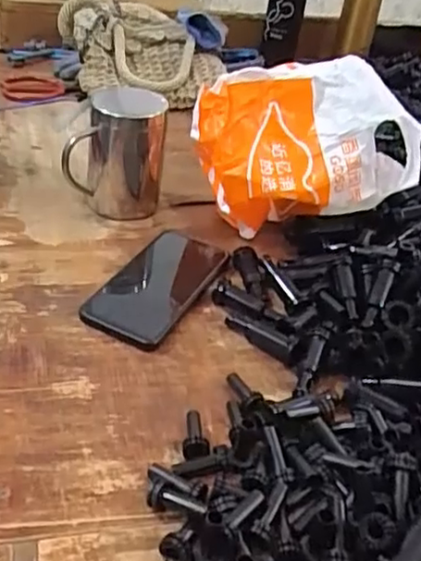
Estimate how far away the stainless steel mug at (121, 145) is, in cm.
70.2
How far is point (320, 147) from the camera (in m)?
0.591
